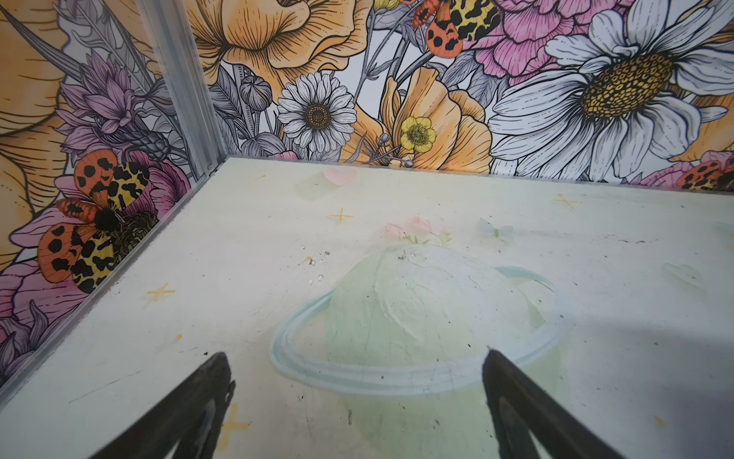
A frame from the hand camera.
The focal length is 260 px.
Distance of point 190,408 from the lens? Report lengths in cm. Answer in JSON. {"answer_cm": 7}
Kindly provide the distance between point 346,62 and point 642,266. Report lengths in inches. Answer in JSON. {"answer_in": 17}
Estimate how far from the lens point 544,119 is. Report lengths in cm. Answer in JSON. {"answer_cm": 40}
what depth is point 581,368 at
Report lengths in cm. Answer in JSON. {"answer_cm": 20}
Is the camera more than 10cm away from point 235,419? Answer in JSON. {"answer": true}
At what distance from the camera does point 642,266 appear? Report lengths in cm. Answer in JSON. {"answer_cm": 29}
